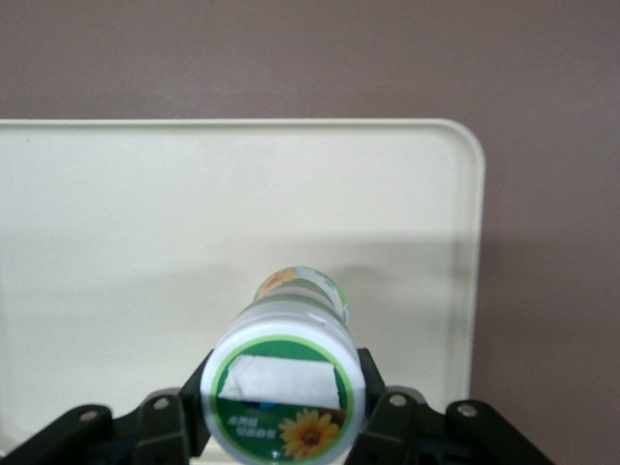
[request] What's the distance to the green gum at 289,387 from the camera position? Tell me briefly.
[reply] Close to 11.8 centimetres.
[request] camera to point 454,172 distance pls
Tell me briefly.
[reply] 26.8 centimetres, roughly.
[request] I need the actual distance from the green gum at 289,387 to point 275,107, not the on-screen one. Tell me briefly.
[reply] My estimate is 20.4 centimetres.
